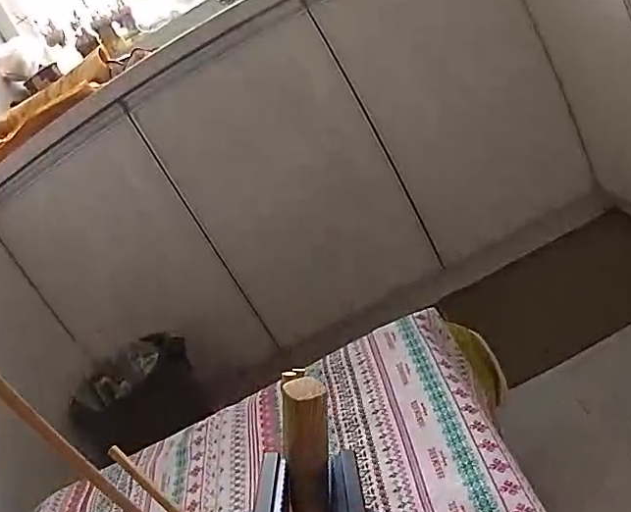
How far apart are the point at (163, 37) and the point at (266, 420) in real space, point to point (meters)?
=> 1.257 meters.
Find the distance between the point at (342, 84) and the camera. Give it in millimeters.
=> 1131 millimeters.
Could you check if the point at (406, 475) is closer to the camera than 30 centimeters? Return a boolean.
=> False
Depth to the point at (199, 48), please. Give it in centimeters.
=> 108.6 centimeters.
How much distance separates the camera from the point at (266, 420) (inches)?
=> 26.2 inches.
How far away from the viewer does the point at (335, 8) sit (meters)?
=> 1.078 meters.
